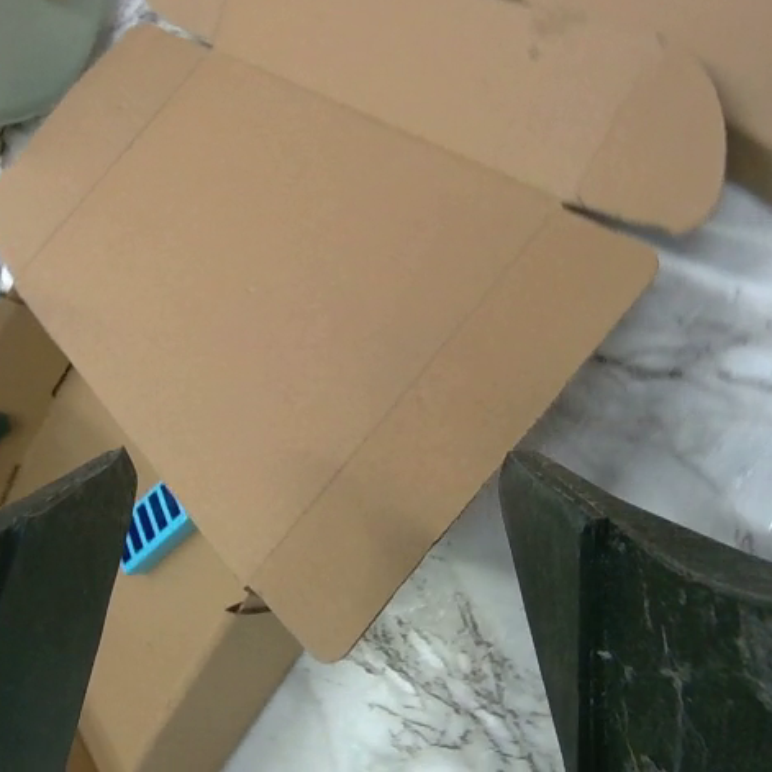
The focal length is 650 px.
**Question:** aligned with the cardboard at (315, 267) within 0.02 metres? Answer yes or no.
**Answer:** No

**Question:** if the hand moves 0.05 metres straight ahead, does it still fall short of the cardboard at (315, 267)
Answer yes or no.
**Answer:** Yes

